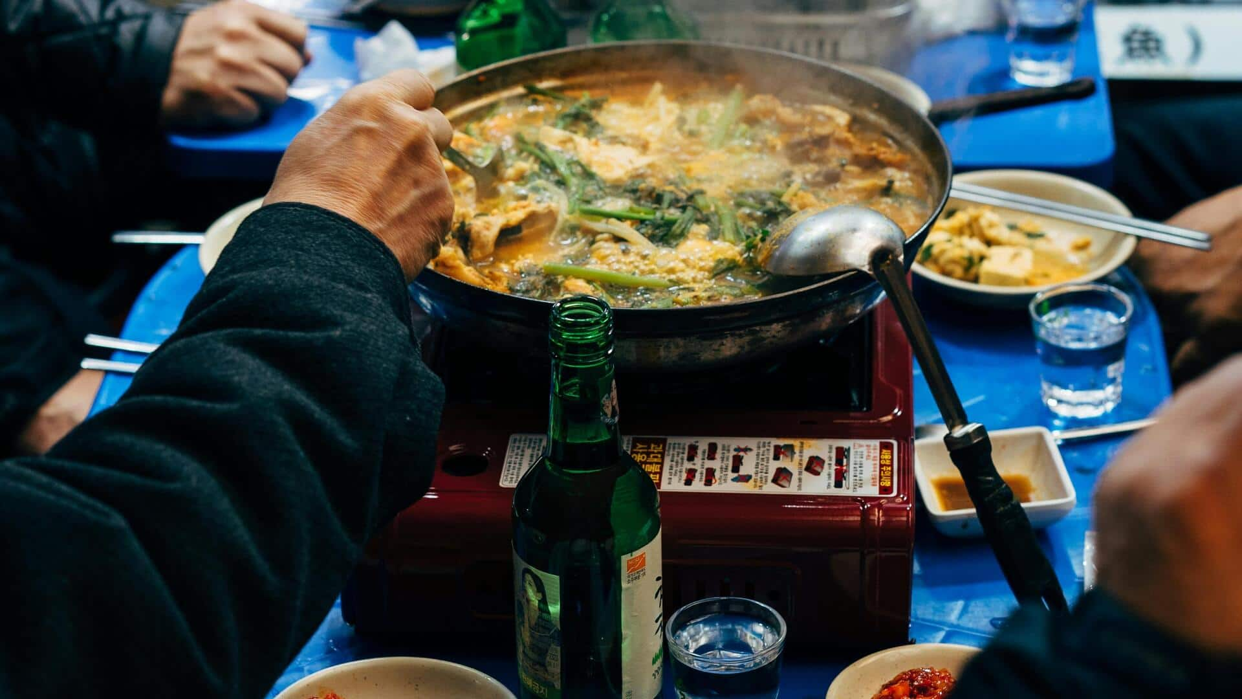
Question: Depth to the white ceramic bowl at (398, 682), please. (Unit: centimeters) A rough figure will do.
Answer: around 98cm

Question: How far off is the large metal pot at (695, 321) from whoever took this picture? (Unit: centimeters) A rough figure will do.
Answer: around 99cm

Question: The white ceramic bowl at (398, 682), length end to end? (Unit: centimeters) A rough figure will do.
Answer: around 13cm

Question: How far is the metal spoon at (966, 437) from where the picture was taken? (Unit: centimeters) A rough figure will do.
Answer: around 93cm

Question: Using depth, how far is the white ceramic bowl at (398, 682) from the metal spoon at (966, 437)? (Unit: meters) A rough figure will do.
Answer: around 0.36m

